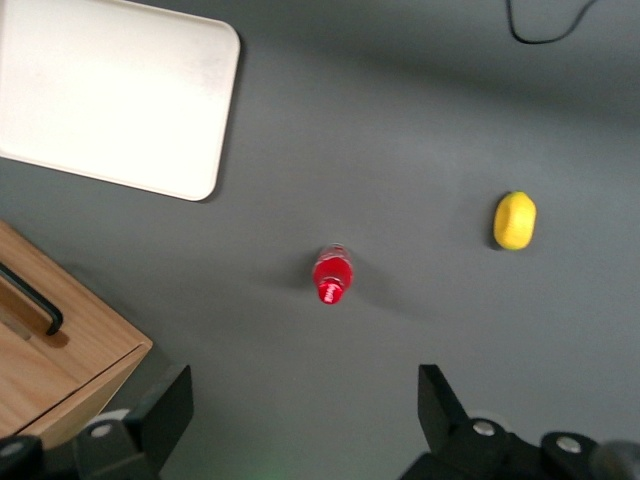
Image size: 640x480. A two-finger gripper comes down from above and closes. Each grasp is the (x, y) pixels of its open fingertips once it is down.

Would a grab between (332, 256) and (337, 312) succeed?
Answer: Yes

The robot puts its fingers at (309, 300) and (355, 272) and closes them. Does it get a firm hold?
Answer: Yes

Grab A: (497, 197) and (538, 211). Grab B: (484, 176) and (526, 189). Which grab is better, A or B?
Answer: A

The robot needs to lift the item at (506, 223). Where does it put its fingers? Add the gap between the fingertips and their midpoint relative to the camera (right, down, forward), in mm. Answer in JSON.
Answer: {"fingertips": [[494, 200], [532, 242]], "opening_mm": 86, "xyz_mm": [279, -28, 566]}

